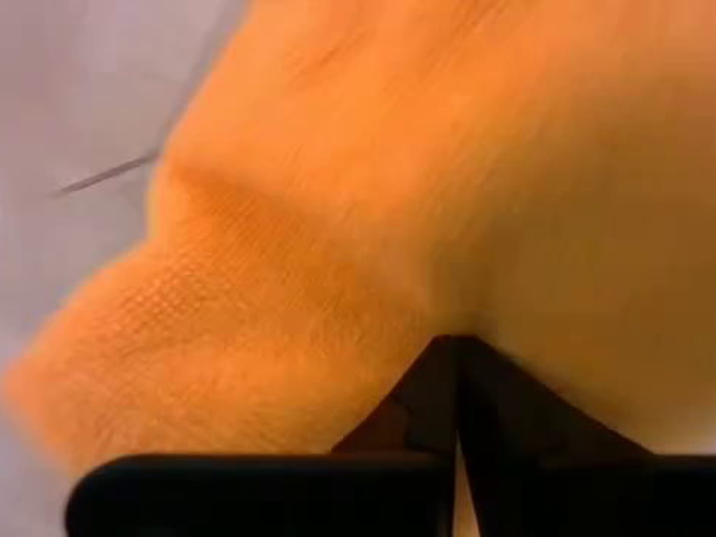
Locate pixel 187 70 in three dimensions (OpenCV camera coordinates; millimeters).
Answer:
(-64, -75, 189)

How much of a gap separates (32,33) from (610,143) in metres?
0.224

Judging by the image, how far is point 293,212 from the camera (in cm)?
13.2

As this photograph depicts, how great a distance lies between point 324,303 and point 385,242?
0.91 inches

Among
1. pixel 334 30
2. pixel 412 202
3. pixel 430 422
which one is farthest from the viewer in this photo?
pixel 334 30

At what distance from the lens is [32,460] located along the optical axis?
26.4 cm

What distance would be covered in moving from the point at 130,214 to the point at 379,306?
0.446 ft

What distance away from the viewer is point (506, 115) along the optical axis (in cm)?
11.4

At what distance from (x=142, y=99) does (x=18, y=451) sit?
197mm

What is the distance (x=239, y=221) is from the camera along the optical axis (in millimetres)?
136

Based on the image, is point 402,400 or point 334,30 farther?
point 334,30

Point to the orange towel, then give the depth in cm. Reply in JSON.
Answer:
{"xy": [524, 178], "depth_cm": 11.5}

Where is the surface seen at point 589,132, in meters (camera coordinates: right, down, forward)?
(0.056, -0.033, 0.112)

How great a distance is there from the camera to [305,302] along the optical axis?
0.426 feet

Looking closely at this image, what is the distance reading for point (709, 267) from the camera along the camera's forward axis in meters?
0.116

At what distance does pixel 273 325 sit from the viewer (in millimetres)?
132

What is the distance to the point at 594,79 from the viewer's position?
0.363 feet
